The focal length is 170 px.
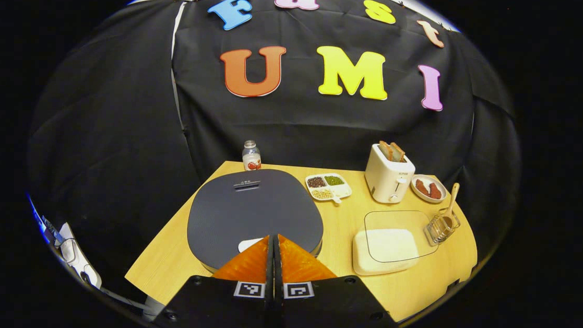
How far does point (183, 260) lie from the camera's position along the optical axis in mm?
276

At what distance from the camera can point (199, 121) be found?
0.75m

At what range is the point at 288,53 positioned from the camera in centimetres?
57.8

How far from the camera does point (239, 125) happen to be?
2.465 feet

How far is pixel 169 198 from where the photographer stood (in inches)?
29.58

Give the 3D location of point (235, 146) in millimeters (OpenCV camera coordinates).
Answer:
(-284, -101, 805)

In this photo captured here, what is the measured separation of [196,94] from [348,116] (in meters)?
0.74

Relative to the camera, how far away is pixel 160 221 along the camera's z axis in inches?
27.14

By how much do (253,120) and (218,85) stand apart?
0.27 metres

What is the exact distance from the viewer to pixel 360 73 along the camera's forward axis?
584 mm

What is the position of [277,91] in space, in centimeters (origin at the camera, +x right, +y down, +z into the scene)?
(-5.7, -36.0, 66.8)

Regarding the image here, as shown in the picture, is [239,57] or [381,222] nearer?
[381,222]

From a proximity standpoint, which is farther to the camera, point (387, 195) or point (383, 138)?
point (383, 138)

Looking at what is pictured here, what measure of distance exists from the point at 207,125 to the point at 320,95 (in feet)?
1.90

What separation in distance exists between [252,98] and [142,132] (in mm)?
569

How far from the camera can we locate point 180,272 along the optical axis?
242mm

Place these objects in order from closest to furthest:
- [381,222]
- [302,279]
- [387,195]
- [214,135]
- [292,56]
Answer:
[302,279]
[381,222]
[387,195]
[292,56]
[214,135]
